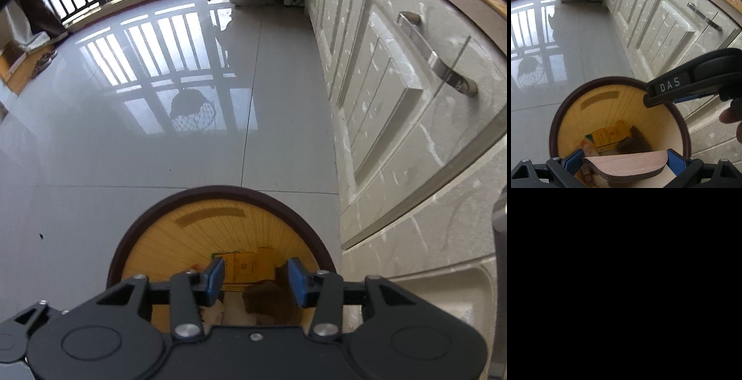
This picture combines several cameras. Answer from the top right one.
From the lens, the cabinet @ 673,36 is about 35.1 cm away.
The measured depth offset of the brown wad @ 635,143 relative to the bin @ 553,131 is 17.2 cm.
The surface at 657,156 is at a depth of 12.9 cm.
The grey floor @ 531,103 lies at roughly 46.1 cm from the camera.
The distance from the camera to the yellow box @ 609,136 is 35.6 cm.
